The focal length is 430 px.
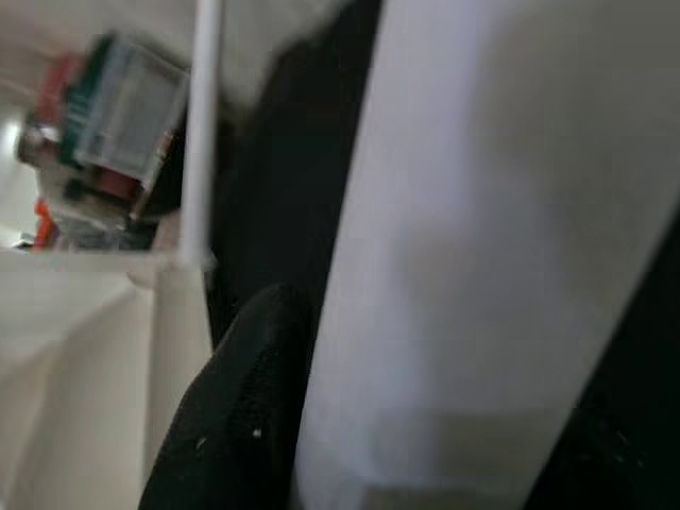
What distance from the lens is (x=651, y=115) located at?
0.050 m

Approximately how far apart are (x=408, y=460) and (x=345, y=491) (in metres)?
0.010

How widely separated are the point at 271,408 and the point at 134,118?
3.209 ft

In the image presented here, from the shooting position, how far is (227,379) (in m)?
0.063

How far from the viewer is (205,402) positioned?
0.202ft

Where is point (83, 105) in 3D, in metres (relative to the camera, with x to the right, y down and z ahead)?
(-0.505, -0.288, 0.855)

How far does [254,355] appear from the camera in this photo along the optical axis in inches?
2.59

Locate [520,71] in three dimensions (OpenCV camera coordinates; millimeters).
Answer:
(21, -21, 50)

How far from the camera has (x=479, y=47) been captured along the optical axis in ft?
0.163

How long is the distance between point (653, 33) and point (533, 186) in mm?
20

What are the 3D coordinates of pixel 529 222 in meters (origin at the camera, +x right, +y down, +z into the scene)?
(0.024, -0.003, 0.054)

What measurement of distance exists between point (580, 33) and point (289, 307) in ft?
0.189

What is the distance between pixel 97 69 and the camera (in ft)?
2.808

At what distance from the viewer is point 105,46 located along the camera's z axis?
0.850 metres

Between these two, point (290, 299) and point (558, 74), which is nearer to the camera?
point (558, 74)

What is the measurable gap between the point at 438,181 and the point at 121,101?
3.226 ft

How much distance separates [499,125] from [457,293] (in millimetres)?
21

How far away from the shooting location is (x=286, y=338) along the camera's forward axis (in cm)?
7.0

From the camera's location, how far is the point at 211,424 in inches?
2.31
